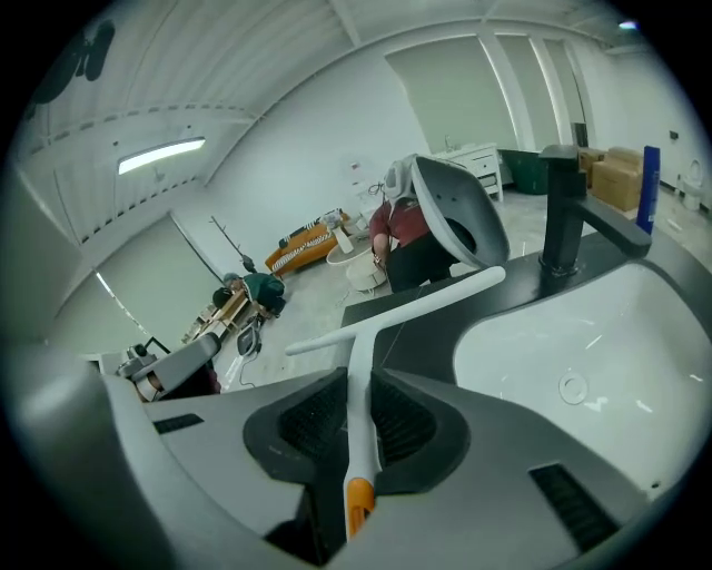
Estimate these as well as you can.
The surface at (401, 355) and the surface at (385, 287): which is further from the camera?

In this photo, of the surface at (401, 355) and the surface at (385, 287), the more distant one is the surface at (385, 287).

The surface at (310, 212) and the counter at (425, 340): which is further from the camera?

In this photo, of the surface at (310, 212) and the counter at (425, 340), the more distant one is the surface at (310, 212).

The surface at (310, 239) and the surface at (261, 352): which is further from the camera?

In this photo, of the surface at (310, 239) and the surface at (261, 352), the more distant one is the surface at (310, 239).

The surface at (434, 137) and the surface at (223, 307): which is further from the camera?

In this photo, of the surface at (434, 137) and the surface at (223, 307), the more distant one is the surface at (223, 307).

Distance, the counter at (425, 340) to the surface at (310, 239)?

Taking depth into account, the counter at (425, 340) and the surface at (310, 239) are 3.12 metres apart.

